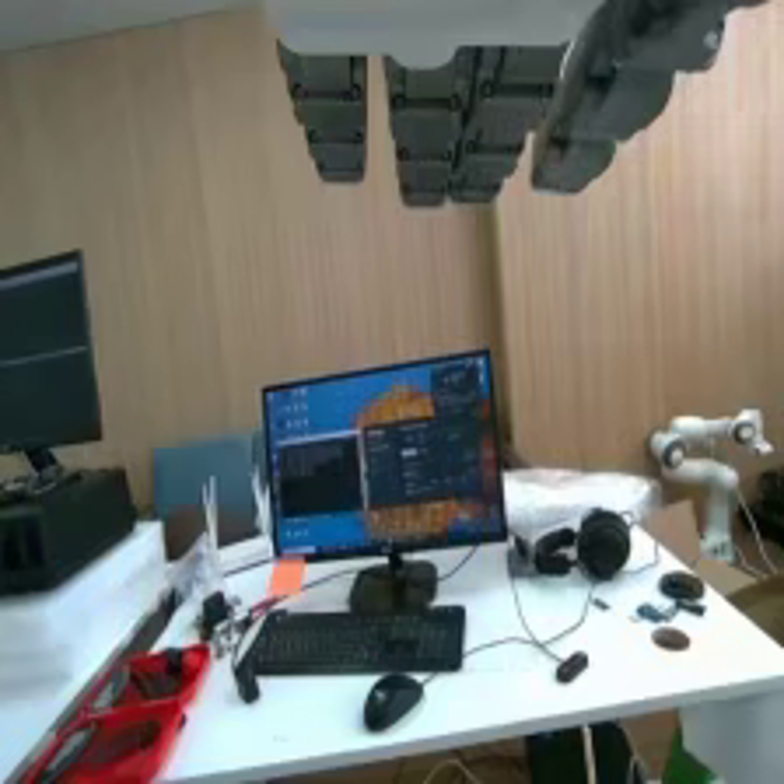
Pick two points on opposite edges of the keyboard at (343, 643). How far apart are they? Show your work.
Physical size ≈ 43.0 cm
Edges: (253, 647), (463, 638)
Size in pixels = √((463 − 253)² + (647 − 638)²) = 210 px
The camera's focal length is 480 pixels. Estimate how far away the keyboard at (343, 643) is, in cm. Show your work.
Distance from the camera = focal length × physical size / size in pixels = 480 × 43.0 / 210 = 98.3 cm
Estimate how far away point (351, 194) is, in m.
2.68
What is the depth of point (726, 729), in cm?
74.6
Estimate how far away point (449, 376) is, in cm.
107.7
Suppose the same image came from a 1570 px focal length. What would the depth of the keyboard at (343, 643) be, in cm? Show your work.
Distance from the camera = focal length × physical size / size in pixels = 1570 × 43.0 / 210 = 321.5 cm
